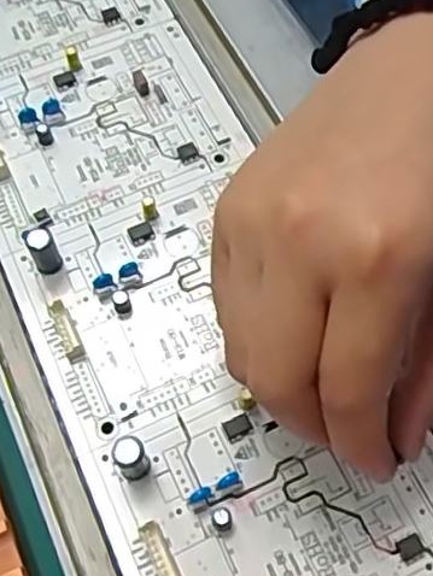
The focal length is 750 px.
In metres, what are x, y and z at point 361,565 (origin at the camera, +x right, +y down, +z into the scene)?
(0.046, 0.088, 0.242)

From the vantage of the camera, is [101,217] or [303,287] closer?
[303,287]

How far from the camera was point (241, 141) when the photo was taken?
31.2 centimetres

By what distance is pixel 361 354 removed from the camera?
18.4 centimetres

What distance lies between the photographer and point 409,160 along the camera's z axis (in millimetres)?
184

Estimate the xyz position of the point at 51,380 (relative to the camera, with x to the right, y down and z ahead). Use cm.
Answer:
(-5.9, 3.3, 27.0)

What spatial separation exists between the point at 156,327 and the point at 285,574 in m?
0.095

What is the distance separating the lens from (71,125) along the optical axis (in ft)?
1.033

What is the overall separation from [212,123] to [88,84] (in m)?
0.058

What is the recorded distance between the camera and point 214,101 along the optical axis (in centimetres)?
32.0

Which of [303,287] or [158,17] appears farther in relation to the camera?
[158,17]

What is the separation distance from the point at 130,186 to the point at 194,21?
8.8cm

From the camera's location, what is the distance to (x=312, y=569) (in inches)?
9.51

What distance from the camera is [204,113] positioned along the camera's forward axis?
318 mm

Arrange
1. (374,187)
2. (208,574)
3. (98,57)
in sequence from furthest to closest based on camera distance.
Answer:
(98,57), (208,574), (374,187)

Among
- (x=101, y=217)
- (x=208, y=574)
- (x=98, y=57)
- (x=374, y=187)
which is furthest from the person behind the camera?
(x=98, y=57)

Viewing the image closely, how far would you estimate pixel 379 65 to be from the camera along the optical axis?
0.706ft

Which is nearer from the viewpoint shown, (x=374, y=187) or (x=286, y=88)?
(x=374, y=187)

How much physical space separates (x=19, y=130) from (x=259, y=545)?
0.628ft

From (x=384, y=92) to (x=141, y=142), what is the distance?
13.3 cm

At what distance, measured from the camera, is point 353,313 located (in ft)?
0.599

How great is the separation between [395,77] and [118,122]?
143 millimetres

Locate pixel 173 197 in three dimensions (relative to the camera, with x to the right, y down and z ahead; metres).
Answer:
(-0.018, -0.037, 0.300)
